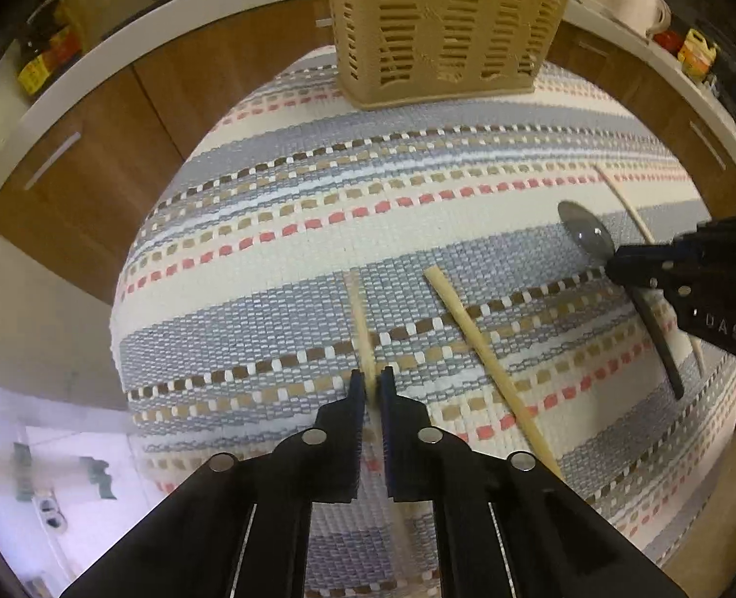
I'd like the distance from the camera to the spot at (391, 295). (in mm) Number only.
143

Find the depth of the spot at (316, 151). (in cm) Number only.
17.6

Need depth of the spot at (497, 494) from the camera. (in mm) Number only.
62

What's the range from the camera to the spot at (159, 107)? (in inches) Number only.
10.2

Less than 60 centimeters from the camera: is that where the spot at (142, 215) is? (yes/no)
yes

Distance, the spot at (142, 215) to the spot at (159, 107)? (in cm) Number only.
21.0

